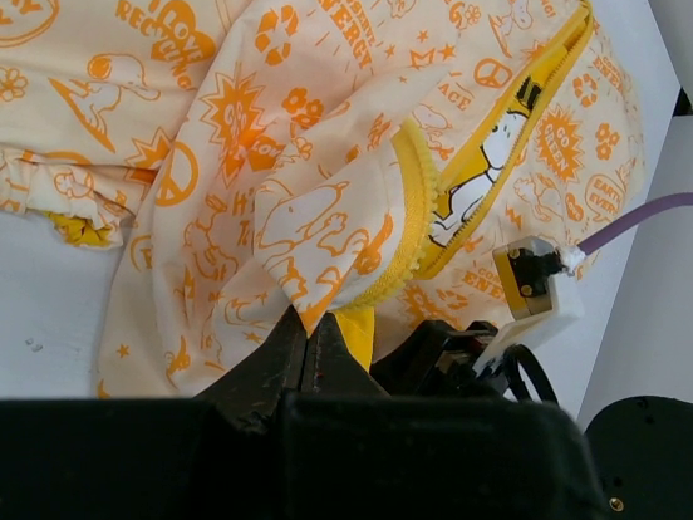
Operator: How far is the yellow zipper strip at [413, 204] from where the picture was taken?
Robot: About 145mm
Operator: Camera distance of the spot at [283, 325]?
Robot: About 123mm
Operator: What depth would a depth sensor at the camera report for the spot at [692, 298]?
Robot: About 750mm
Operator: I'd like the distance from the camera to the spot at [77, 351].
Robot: About 252mm
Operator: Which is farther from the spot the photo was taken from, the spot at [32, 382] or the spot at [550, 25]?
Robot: The spot at [550, 25]
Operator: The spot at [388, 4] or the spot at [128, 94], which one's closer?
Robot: The spot at [128, 94]
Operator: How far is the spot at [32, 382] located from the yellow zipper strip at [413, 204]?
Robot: About 215mm
